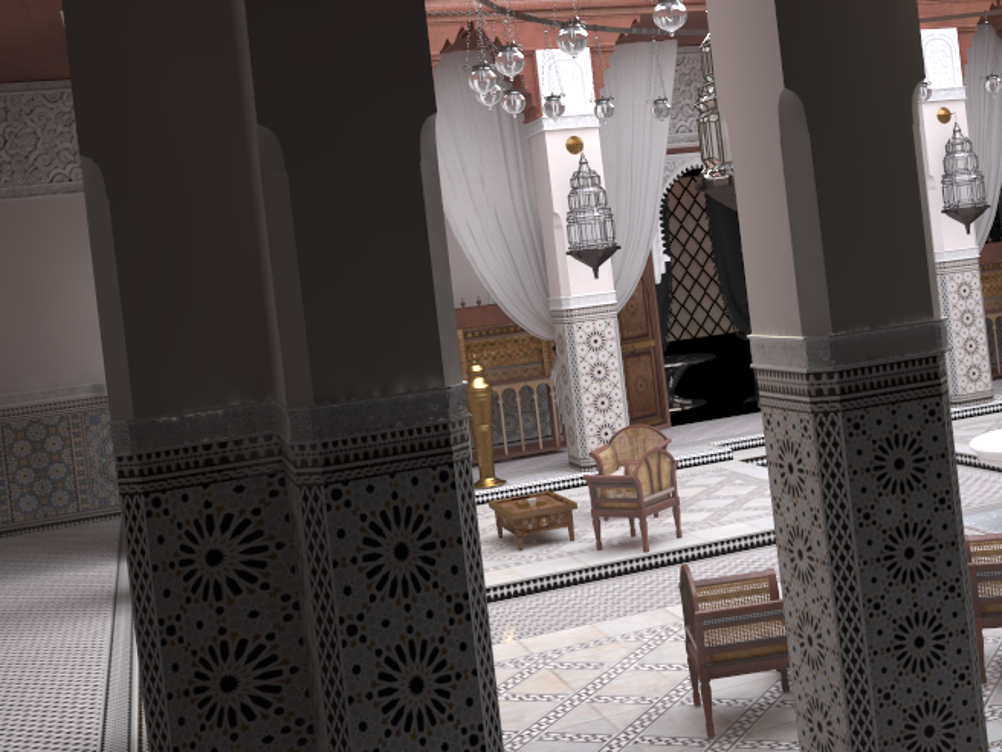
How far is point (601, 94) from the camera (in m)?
5.002
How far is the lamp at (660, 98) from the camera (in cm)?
527.9
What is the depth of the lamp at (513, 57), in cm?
449.4
